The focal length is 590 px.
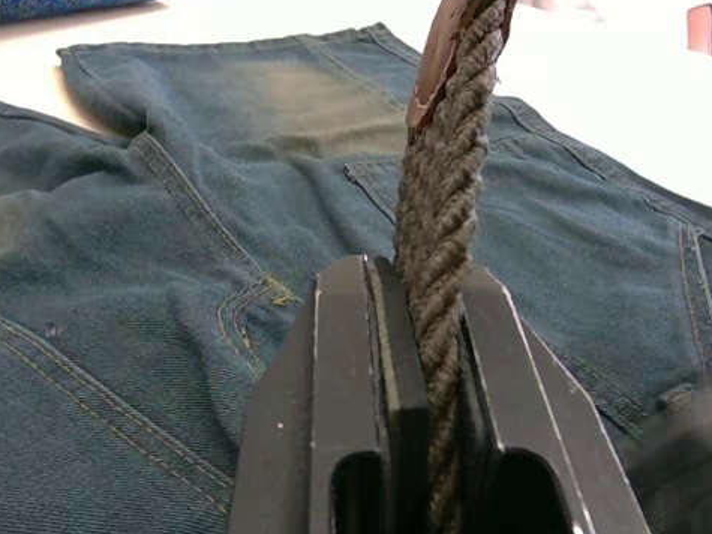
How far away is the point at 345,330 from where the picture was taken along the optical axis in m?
0.068

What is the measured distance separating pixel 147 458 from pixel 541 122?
1.151 ft

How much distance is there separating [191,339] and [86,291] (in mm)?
55

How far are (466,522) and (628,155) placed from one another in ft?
1.344

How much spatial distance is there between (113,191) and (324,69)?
0.782 feet

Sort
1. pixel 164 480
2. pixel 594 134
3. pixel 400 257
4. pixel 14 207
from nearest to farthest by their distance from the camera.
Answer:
pixel 400 257, pixel 164 480, pixel 14 207, pixel 594 134

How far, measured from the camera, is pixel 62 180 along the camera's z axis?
0.974 ft

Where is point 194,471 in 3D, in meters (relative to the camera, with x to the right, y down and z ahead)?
(-0.050, 0.062, 0.179)

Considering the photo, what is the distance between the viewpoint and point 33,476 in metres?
0.174

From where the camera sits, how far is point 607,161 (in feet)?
1.243

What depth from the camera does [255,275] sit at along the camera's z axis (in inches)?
9.91

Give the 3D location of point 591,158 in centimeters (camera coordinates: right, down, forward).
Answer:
(15.2, -7.1, 38.1)

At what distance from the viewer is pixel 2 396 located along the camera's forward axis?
0.640ft

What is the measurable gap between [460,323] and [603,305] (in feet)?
0.721

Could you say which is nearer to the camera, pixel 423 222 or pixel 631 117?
pixel 423 222

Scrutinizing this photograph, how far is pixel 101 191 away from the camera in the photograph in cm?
28.6

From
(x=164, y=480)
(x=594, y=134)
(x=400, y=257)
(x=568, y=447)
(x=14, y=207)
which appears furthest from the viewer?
(x=594, y=134)

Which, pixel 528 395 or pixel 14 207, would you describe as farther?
pixel 14 207

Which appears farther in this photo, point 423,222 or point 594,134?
point 594,134

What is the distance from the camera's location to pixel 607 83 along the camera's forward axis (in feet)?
1.717

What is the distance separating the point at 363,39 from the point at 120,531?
1.554 ft

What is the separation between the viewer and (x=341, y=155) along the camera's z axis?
35.4 cm

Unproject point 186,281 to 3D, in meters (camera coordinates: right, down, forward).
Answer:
(-0.071, 0.006, 0.247)
